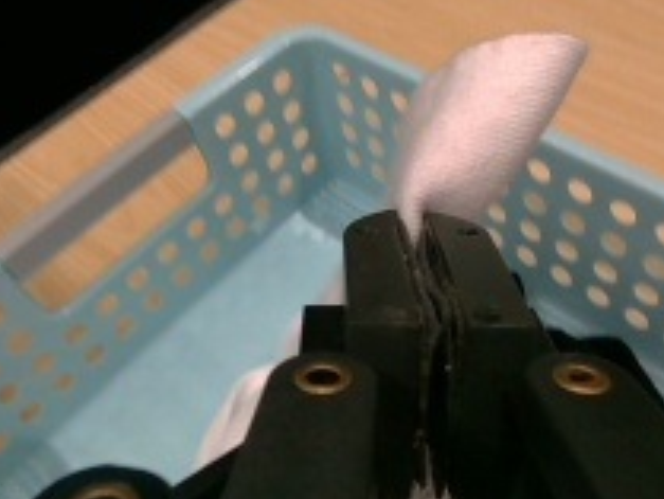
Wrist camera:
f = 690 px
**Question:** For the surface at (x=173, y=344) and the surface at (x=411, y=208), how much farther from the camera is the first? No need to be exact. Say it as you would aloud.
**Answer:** seventeen centimetres

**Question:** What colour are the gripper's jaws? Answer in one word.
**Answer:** Black

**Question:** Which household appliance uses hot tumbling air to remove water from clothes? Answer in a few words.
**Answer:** A tumble dryer

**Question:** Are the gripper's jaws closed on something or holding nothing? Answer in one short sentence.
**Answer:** The jaws are closed on a piece of pale fabric.

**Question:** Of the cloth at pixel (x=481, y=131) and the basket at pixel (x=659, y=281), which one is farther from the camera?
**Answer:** the basket

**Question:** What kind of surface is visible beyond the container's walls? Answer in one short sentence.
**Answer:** It is a light brown surface that looks like wood.

